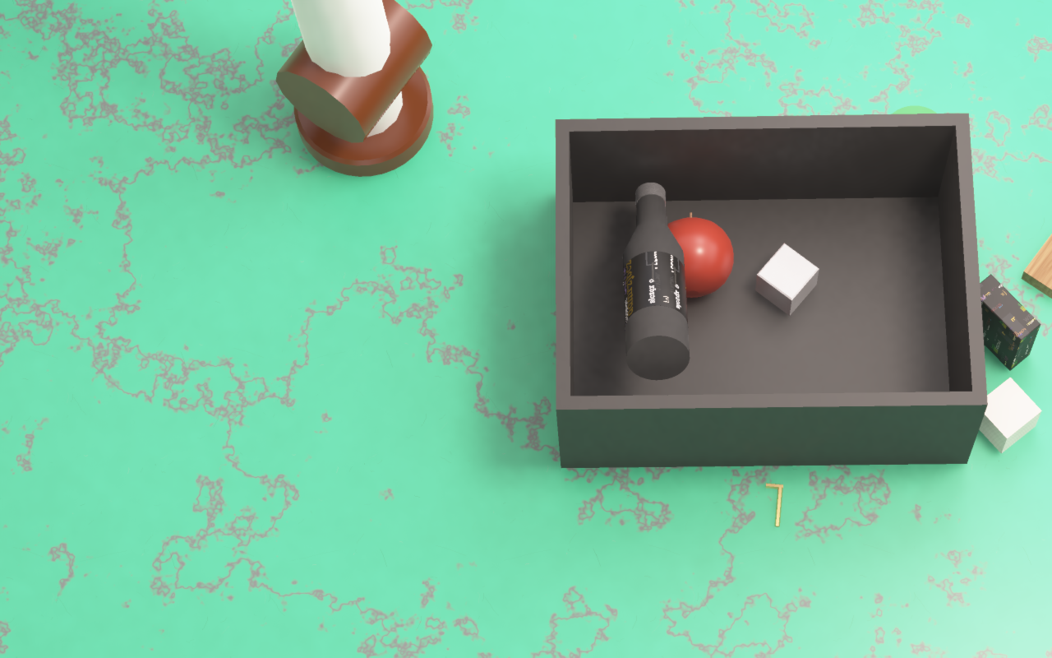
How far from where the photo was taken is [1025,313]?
8.618 ft

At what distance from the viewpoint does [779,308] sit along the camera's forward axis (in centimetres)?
272.6

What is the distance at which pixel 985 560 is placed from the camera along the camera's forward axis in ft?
8.611

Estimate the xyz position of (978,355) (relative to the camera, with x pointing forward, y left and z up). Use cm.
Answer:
(252.2, -42.2, -2.5)

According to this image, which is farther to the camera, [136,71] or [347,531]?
[136,71]

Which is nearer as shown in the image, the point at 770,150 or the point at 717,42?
the point at 770,150

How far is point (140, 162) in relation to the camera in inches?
110.92

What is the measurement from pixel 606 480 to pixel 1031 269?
47.8 centimetres

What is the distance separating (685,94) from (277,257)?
457 millimetres

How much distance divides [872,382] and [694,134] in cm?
30.9

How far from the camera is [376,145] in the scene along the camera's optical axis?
9.104ft

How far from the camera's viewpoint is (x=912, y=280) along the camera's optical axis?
2732 mm

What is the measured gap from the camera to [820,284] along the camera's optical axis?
2.734m

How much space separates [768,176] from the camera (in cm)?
271.9

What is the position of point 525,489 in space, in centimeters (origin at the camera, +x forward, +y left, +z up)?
(266.9, 0.0, -15.9)

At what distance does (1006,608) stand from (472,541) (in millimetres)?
521
